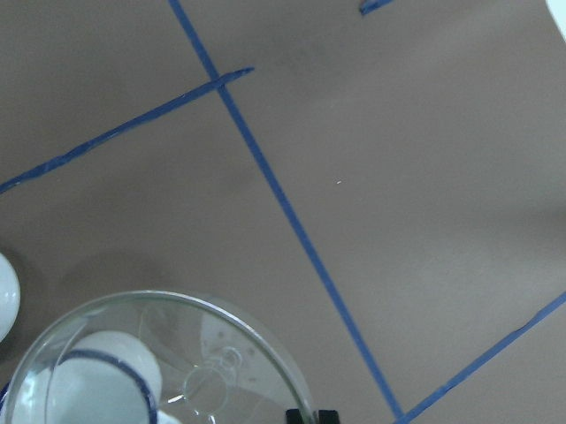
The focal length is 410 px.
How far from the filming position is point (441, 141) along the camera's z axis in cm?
46.7

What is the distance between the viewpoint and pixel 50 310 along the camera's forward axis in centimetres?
37.9

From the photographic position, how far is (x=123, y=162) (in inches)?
15.91

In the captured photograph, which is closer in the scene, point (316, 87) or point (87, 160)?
point (87, 160)

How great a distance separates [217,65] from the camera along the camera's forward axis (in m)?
0.428

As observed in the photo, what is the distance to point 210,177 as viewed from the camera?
42.3 centimetres

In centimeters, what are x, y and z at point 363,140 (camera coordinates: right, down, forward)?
(8.9, -8.1, 45.4)

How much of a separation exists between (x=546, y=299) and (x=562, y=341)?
4.9cm

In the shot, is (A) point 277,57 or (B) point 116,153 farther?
(A) point 277,57

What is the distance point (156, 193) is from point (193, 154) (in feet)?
0.180

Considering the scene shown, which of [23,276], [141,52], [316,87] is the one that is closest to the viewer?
[23,276]

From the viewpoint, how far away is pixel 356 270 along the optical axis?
43.3cm

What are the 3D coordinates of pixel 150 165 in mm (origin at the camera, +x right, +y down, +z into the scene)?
(-132, -49, 410)

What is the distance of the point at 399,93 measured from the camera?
46.6 cm

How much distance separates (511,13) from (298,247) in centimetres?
39.3

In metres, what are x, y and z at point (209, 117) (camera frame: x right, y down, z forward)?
(-0.077, -0.101, 0.424)

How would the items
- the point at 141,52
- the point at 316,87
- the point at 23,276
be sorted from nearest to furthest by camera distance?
the point at 23,276
the point at 141,52
the point at 316,87

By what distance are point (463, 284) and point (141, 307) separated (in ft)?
1.143

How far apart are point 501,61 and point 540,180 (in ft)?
0.495

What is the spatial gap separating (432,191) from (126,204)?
0.324 meters

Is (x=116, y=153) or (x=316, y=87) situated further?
(x=316, y=87)

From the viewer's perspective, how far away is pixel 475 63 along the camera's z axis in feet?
1.596

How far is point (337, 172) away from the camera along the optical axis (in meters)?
0.445
